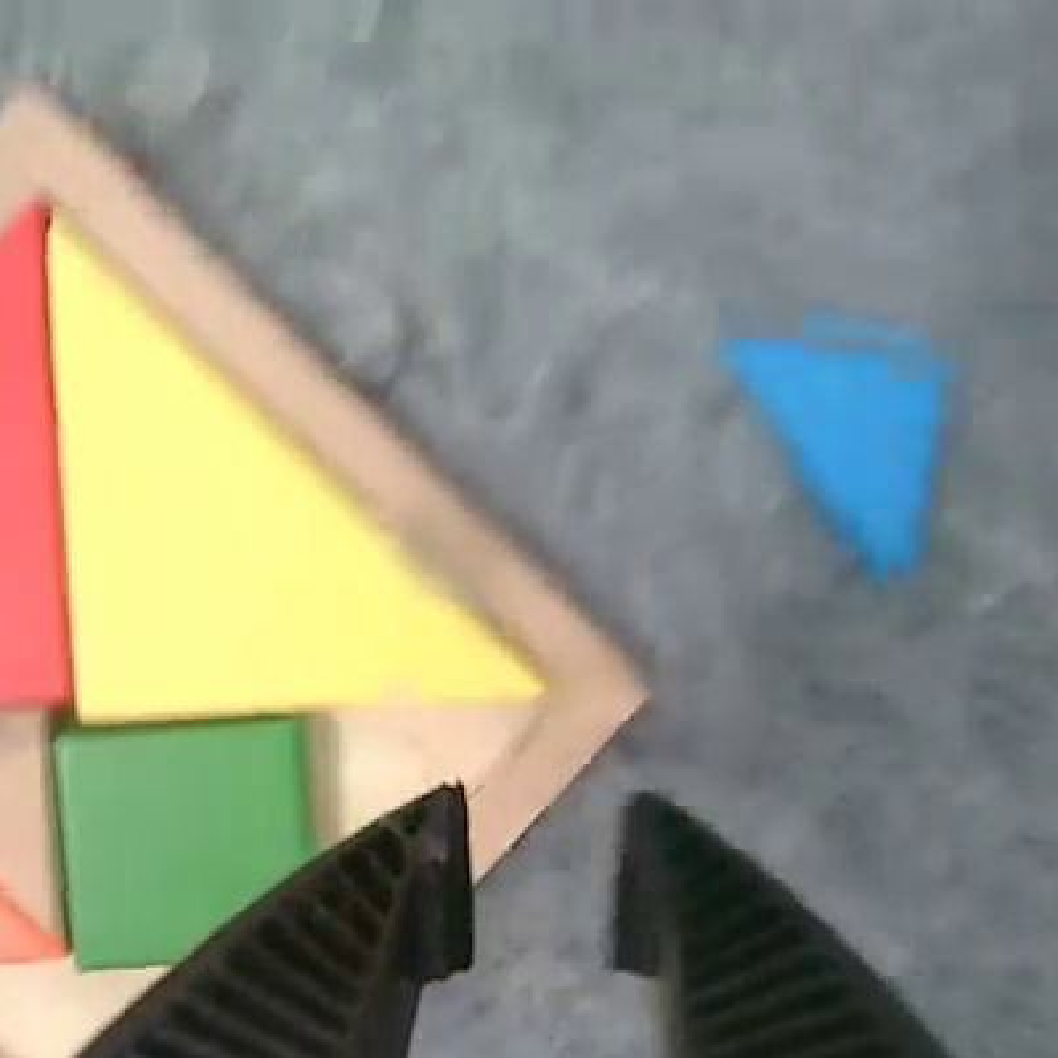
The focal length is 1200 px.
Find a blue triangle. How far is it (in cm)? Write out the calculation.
Position in the image: (855, 438)
Opposite edges: (795, 470), (951, 374)
Apparent size = sqrt((951 - 795)^2 + (470 - 374)^2) = 183 px
True size: about 2.9 cm
Distance from the camera = focal length * true size / apparent size = 1200 * 2.9 / 183 = 19.0 cm
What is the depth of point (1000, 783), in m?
0.199
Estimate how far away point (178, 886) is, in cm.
18.3
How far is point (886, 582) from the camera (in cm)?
19.4
